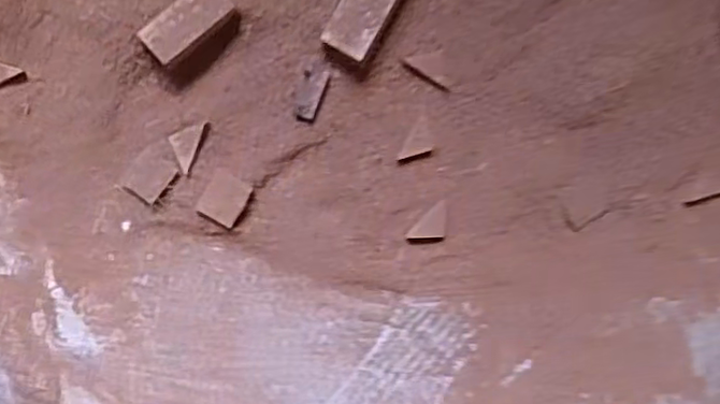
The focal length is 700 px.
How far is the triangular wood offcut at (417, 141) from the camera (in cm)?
55.8
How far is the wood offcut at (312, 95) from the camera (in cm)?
54.1
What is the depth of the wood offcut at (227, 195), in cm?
53.6
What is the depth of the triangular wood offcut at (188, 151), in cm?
52.8
